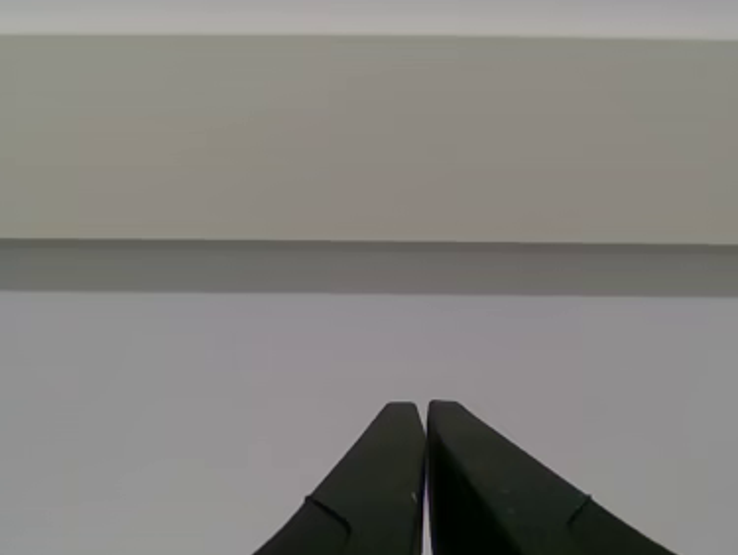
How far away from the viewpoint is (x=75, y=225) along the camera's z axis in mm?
425

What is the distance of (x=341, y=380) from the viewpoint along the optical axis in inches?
18.90

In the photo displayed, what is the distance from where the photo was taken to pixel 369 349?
18.66 inches

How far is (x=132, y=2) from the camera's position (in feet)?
1.303

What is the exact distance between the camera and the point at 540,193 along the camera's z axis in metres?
0.418

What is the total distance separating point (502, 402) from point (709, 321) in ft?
0.462

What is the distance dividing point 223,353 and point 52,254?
0.389 feet

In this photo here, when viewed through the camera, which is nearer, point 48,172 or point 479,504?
point 479,504

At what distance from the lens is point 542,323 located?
475mm

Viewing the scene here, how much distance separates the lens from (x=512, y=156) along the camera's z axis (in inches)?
16.07

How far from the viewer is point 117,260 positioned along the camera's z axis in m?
0.458

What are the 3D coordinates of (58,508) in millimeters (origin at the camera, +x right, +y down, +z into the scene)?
(-212, 158, 514)

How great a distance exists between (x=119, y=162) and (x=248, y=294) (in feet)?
0.363

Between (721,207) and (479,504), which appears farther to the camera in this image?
(721,207)

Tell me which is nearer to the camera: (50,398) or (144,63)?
(144,63)

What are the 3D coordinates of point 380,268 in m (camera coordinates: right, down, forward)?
(0.007, -0.005, 0.464)

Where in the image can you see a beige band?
[333, 132]

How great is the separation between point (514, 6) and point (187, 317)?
0.254m
